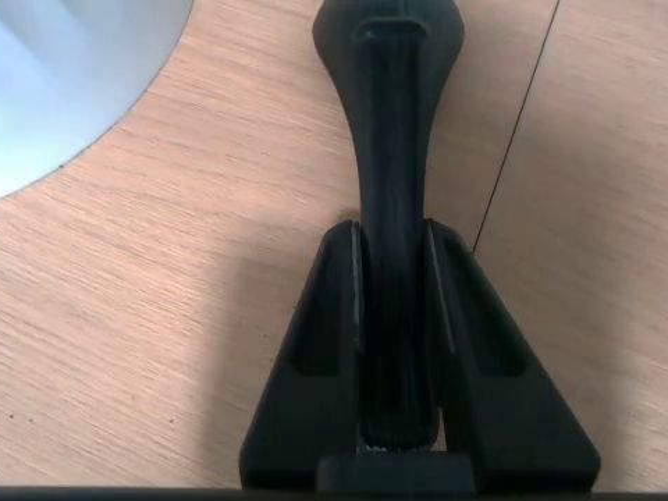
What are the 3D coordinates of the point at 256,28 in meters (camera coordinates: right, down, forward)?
(-0.025, -0.072, 0.149)

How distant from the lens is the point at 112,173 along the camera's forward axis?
15.0 cm

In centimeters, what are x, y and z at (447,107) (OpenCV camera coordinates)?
(3.6, -4.5, 14.0)

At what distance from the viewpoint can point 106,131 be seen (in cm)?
15.2

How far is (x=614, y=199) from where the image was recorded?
13.1cm

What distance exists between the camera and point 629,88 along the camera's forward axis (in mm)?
132

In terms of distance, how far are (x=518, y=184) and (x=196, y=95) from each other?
106 millimetres

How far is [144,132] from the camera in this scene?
150mm

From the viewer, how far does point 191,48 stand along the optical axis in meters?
0.151

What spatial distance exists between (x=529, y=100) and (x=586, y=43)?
0.025 meters

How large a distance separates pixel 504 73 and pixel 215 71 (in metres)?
0.092

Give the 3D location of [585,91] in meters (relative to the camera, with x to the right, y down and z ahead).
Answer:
(0.077, -0.049, 0.134)

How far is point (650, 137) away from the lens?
13.1 centimetres

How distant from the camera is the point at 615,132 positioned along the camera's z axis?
0.434ft

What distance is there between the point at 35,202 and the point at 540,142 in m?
0.162

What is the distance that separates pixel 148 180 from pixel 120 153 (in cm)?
1.4

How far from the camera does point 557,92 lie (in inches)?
5.34

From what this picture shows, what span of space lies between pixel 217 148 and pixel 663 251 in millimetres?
138
